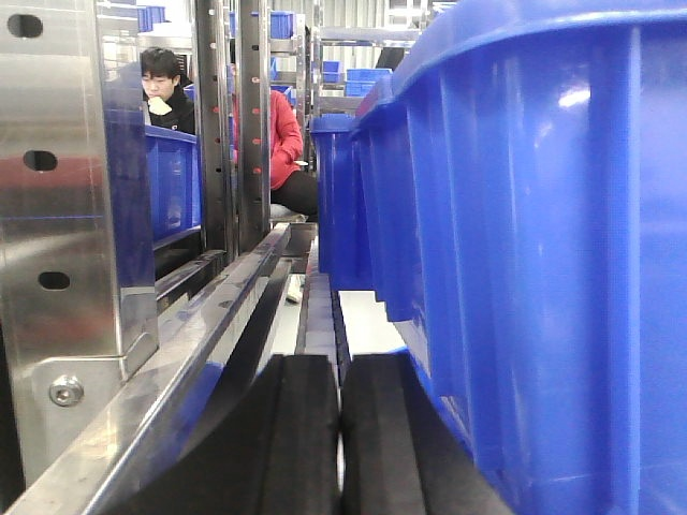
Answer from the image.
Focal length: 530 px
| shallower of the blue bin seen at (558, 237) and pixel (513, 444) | blue bin seen at (558, 237) |
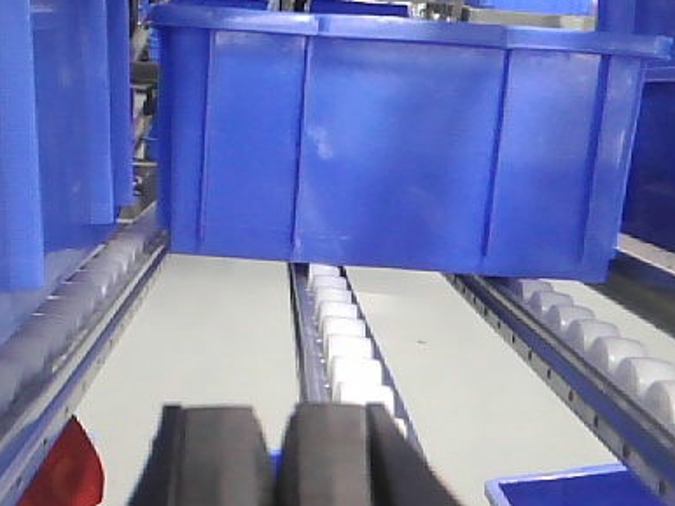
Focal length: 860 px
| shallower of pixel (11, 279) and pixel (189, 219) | pixel (11, 279) |
